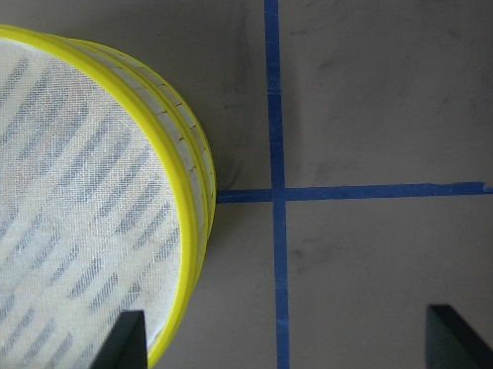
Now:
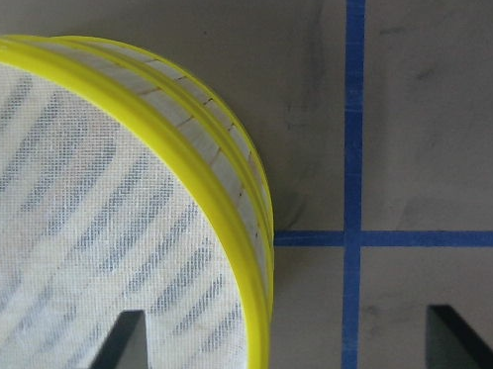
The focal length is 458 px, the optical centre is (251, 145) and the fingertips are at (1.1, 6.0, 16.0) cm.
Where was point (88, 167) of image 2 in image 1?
[69, 123]
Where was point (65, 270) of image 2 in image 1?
[52, 201]
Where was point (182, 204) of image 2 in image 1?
[138, 148]
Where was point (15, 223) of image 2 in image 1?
[14, 166]
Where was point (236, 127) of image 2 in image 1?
[183, 106]
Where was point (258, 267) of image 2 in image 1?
[192, 193]
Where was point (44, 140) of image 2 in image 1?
[36, 104]
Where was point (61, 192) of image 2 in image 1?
[49, 142]
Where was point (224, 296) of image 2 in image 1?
[169, 216]
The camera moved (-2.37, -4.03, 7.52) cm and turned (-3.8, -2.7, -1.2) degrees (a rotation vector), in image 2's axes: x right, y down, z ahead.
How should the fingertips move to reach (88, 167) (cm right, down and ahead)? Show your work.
Same point in image 1: (69, 123)
Lens distortion: small
Without the rotation = (69, 123) rotated by (3.8, 2.7, 1.2) degrees = (93, 90)
Shift in y = 90 − 167 = -77 px
Pixels from centre = 90 − 145 = -55 px
Depth = (focal length × move down − pixels from centre × move ahead) ÷ shift = (458 × (-4.03) − (-55) × 7.52) ÷ (-77) = (-1845.74 − (-413.6)) ÷ (-77) = -1432.14 ÷ (-77) = 18.6 cm
Right of the camera = (x − centre x) × depth ÷ focal length = (88 − 251) × 18.6 ÷ 458 = -6.6 cm
Down from the camera = (y − centre y) × depth ÷ focal length = (167 − 145) × 18.6 ÷ 458 = 0.9 cm
Offset = (right, down, depth) − fingertips = (-6.6, 0.9, 18.6) − (1.1, 6.0, 16.0) = (-7.7, -5.1, 2.6) cm
Is that point where the fingertips would close? no
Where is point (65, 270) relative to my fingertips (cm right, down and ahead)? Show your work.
Same point in image 1: (52, 201)
Lens distortion: small
Without the rotation = (52, 201) rotated by (3.8, 2.7, 1.2) degrees = (77, 166)
Shift in y = 166 − 270 = -104 px
Pixels from centre = 166 − 145 = 21 px
Depth = (focal length × move down − pixels from centre × move ahead) ÷ shift = (458 × (-4.03) − 21 × 7.52) ÷ (-104) = (-1845.74 − 157.92) ÷ (-104) = -2003.66 ÷ (-104) = 19.3 cm
Right of the camera = (x − centre x) × depth ÷ focal length = (65 − 251) × 19.3 ÷ 458 = -7.8 cm
Down from the camera = (y − centre y) × depth ÷ focal length = (270 − 145) × 19.3 ÷ 458 = 5.3 cm
Offset = (right, down, depth) − fingertips = (-7.8, 5.3, 19.3) − (1.1, 6.0, 16.0) = (-8.9, -0.7, 3.3) cm
Is that point where the fingertips would close? no
